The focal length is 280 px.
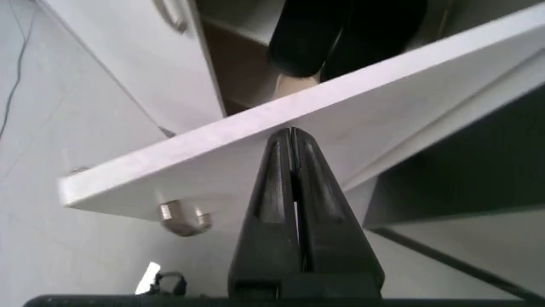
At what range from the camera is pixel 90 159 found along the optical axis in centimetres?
85.9

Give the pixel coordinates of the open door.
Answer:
[255,162]

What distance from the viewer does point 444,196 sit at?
0.543m

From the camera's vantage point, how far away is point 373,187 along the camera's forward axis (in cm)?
94.9

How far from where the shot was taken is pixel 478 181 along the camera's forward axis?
465 mm

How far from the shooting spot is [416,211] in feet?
2.031

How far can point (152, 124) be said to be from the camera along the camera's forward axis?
884mm

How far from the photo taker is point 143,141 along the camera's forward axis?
2.867 ft

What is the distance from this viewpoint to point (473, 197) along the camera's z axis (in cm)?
46.3
